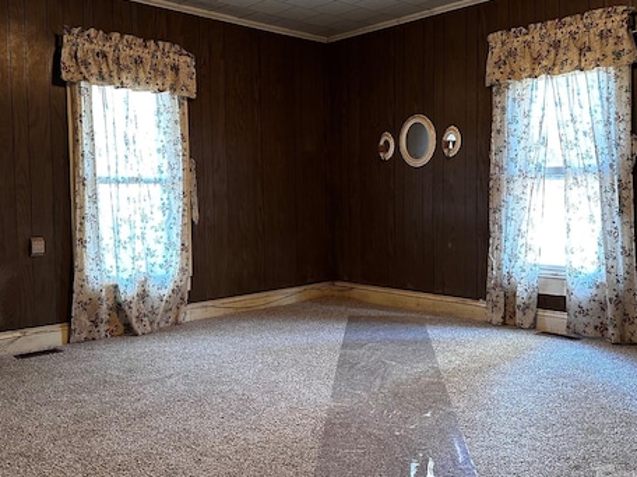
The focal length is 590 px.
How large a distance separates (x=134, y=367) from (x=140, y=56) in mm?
2441

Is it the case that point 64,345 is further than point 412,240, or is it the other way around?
point 412,240

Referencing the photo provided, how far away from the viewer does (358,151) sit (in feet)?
19.6

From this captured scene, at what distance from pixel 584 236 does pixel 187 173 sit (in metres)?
3.17

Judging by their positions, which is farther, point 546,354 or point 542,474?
point 546,354

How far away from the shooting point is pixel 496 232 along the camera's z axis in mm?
4823

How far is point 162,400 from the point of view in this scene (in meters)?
3.11

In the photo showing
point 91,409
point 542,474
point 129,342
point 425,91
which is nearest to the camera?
point 542,474

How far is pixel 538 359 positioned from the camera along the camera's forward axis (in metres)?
3.88

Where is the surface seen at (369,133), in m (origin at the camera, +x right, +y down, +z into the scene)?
(0.51, -1.06, 5.86)

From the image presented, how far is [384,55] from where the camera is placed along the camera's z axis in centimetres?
566

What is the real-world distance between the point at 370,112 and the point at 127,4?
2483mm

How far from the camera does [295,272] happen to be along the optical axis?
6.03 metres

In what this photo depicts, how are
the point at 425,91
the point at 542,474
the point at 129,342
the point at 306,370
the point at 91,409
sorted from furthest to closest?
the point at 425,91 > the point at 129,342 > the point at 306,370 > the point at 91,409 > the point at 542,474

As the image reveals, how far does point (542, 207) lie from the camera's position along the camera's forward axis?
463 cm

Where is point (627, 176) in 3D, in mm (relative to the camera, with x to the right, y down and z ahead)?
(2150, -436, 4164)

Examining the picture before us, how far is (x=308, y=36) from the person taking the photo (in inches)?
236

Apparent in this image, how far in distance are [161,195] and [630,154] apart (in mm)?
3511

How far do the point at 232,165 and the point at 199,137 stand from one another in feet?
1.46

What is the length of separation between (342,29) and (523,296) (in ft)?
10.2

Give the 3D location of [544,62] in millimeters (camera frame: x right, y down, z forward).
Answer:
(1712, -1345, 4479)

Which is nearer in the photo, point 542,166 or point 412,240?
point 542,166

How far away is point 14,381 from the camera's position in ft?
11.2
